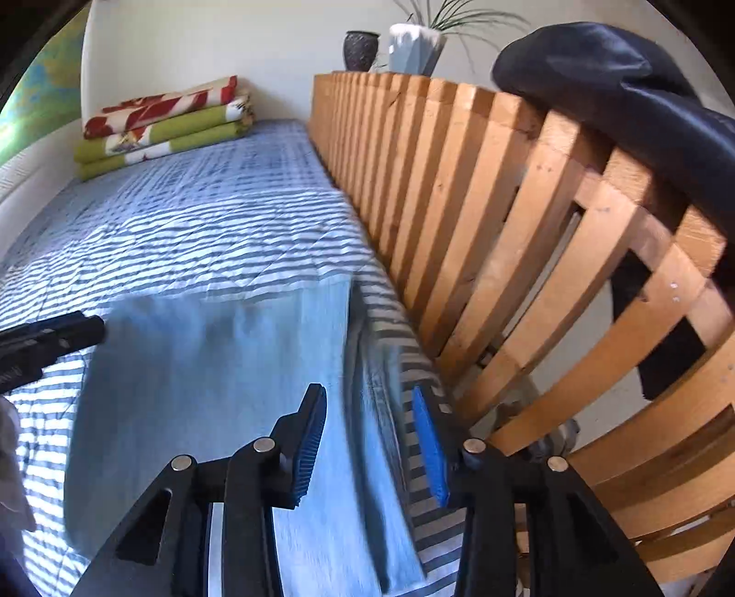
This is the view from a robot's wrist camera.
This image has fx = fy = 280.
Next: the surface at (450, 192) or the surface at (263, 89), which is closer to the camera? Reply in plain English.
The surface at (450, 192) is closer to the camera.
What's the distance to the surface at (433, 209) from the camera position? Reply in plain English.
The depth is 24.7cm.
If I drew a straight line from the surface at (466, 182) to the surface at (263, 89), how long would it be? Reply in plain English.
roughly 141.5cm
which one is more distant the surface at (187, 132) or the surface at (386, 512)
Reply in plain English.
Probably the surface at (187, 132).
At what distance from the camera does the surface at (461, 178) appear? Reply in plain English.
It's roughly 20.5cm from the lens.
How much distance separates the camera from the surface at (466, 182)? Reply in plain English.
The surface at (466, 182) sits about 20.5cm away.
I need the actual distance from the surface at (187, 132) to the surface at (461, 178), not the on-screen one. Reply in plain English.
Close to 113.7cm.
